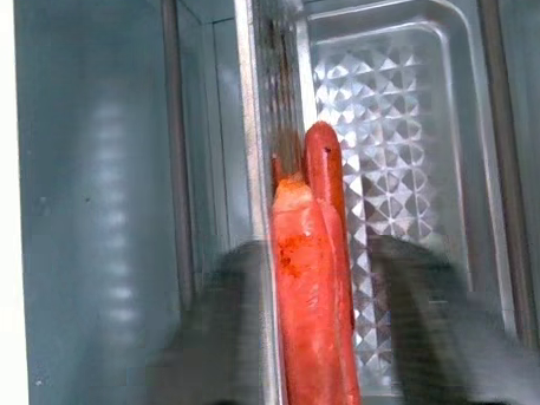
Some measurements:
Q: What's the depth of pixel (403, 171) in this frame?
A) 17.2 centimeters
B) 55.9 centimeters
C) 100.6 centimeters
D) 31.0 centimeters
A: D
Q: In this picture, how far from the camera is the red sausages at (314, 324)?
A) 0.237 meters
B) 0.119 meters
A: B
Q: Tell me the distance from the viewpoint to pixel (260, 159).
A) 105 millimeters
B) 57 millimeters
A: A
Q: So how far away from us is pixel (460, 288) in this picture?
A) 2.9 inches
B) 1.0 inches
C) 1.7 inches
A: A
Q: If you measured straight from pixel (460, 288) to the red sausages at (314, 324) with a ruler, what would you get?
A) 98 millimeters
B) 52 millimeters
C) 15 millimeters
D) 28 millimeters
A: B
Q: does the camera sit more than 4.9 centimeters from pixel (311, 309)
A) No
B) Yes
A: B
